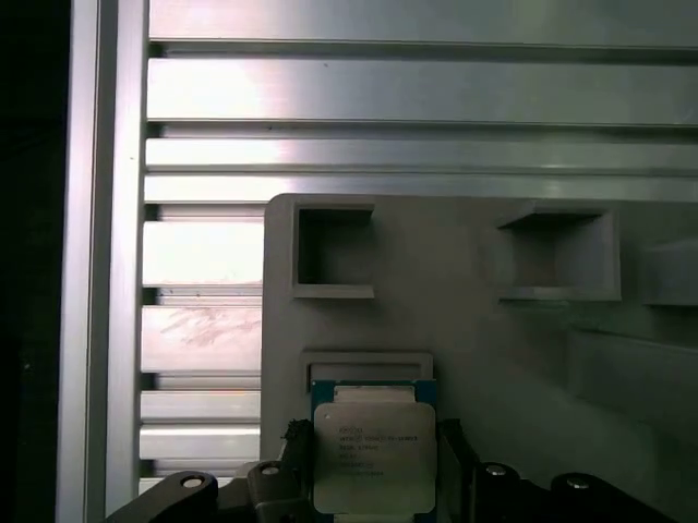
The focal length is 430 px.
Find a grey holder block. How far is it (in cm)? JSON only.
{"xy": [558, 250], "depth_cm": 19.6}
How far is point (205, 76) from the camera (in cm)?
20.8
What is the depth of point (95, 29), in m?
0.208
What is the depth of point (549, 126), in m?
0.210
